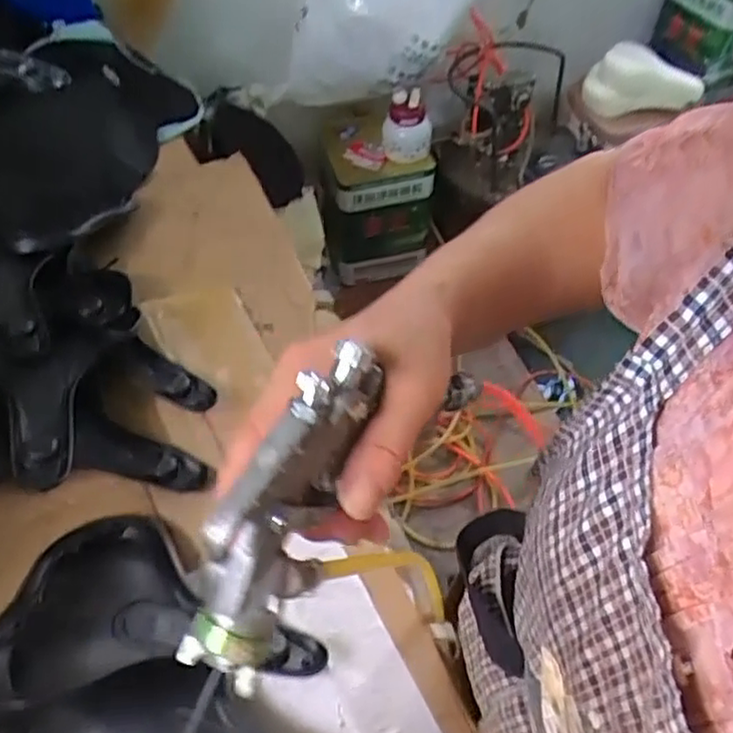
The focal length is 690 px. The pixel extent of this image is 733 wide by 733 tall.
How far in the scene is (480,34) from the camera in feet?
5.426

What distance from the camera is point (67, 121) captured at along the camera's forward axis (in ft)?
2.987

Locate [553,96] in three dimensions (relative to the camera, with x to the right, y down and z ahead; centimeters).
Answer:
(46.4, -66.9, 170.1)

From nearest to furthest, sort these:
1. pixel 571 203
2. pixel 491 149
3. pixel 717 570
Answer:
1. pixel 717 570
2. pixel 571 203
3. pixel 491 149

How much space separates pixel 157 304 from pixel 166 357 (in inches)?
3.28

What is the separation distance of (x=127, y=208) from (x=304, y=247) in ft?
2.145

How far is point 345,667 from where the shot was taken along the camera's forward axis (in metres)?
0.560

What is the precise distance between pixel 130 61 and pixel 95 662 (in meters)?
0.817

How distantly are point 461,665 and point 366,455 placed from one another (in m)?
0.453

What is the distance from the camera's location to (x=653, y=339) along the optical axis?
0.955 feet

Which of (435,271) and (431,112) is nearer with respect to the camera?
(435,271)

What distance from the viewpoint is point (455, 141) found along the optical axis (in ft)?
5.580

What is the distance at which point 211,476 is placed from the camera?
64.3 cm

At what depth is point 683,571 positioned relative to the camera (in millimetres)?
255

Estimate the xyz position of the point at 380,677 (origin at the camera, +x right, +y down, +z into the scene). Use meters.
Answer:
(0.012, 0.256, 0.565)

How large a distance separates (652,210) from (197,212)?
0.725 m

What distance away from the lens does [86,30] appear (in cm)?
97.6

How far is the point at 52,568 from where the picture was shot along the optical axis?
56.9 centimetres

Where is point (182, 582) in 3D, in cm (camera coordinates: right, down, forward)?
(-15.6, 18.4, 58.4)

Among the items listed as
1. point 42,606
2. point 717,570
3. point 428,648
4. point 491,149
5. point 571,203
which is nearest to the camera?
point 717,570

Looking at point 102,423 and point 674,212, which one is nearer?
point 674,212

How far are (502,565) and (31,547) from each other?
400mm

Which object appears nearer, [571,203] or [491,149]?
[571,203]
